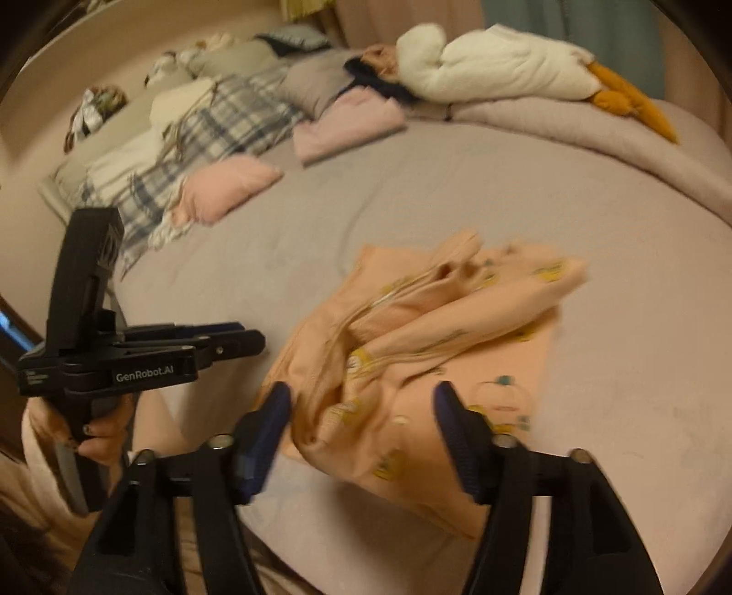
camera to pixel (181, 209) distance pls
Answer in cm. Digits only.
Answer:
54.1
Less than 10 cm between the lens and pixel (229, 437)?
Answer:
Yes
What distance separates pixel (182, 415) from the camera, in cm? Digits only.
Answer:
25.6
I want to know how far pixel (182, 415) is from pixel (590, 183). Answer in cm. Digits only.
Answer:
64.9
